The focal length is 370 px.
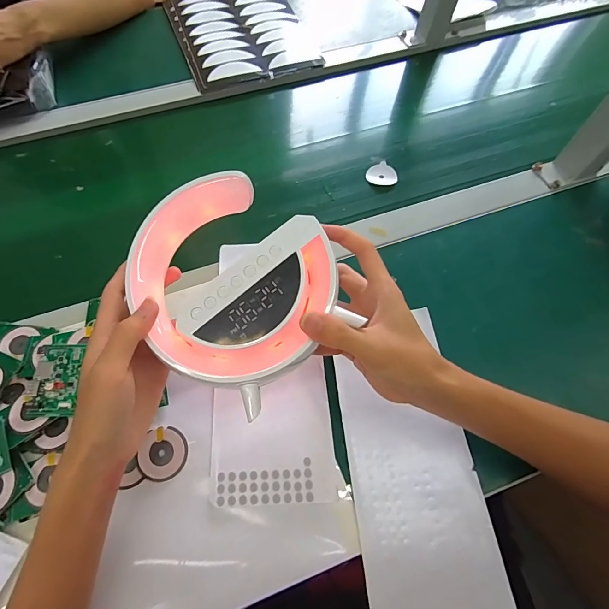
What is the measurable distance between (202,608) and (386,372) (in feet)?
0.683

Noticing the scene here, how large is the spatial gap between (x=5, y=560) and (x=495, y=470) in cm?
37.6

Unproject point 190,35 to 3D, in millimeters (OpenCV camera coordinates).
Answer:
(-197, -457, 588)

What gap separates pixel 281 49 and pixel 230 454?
60.4 cm

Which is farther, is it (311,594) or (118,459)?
(311,594)

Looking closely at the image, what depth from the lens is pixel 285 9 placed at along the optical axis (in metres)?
0.634

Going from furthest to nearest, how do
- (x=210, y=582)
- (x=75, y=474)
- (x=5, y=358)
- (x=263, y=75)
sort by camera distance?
(x=263, y=75) > (x=5, y=358) > (x=210, y=582) > (x=75, y=474)

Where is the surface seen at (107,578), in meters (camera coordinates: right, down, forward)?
(-0.146, 0.199, 0.269)

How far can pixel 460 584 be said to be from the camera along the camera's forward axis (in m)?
0.290

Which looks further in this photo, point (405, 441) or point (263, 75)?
point (263, 75)

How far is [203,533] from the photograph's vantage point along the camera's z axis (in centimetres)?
28.7

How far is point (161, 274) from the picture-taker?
27.8cm

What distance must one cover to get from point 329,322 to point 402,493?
0.170 m

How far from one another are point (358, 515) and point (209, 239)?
1.010 feet

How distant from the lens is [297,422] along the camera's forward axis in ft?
1.079

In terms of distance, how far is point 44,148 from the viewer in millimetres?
551

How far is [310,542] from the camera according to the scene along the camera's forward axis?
28.9 cm

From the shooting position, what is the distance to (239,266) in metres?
0.251

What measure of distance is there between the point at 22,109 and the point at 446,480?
679 millimetres

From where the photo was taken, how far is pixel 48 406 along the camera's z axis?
11.83 inches

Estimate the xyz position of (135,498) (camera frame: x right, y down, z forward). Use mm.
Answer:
(-137, 155, 293)

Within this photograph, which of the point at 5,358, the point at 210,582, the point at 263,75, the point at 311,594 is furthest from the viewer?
the point at 263,75

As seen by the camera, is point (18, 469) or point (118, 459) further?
point (18, 469)
